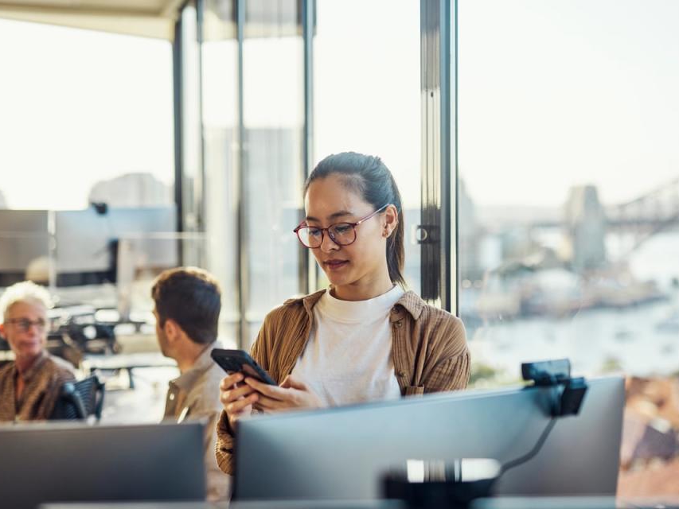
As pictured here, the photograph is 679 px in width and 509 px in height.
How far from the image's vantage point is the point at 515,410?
3.50ft

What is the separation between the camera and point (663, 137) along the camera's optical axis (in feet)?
5.65

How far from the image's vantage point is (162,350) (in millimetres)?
2598

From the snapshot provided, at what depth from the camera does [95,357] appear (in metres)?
4.54

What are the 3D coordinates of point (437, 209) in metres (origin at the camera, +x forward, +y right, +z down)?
(2.25, 0.25, -0.11)

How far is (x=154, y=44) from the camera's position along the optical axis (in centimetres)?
651

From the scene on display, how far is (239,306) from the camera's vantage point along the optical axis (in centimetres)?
454

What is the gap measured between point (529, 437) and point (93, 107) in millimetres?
5678

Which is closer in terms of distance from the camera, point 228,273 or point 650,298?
point 650,298

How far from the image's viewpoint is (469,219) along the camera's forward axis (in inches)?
94.5

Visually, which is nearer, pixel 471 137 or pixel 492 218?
pixel 471 137

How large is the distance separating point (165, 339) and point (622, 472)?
5.09ft

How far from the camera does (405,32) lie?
241 cm

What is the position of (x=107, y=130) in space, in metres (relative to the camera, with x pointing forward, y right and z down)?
(6.31, -1.64, -0.87)

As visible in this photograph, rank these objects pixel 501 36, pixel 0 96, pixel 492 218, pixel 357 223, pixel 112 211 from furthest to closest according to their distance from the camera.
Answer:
pixel 0 96 → pixel 112 211 → pixel 492 218 → pixel 501 36 → pixel 357 223

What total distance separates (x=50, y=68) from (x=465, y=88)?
463 centimetres

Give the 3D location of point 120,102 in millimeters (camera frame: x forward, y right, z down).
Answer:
(6353, -1553, -1082)

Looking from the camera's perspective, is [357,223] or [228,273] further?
[228,273]

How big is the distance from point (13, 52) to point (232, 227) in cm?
245

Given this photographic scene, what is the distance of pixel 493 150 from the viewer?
2.37 meters

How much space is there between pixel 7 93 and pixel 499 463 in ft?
18.7

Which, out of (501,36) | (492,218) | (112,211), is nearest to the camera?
(501,36)

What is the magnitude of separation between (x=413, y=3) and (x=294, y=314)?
962 millimetres
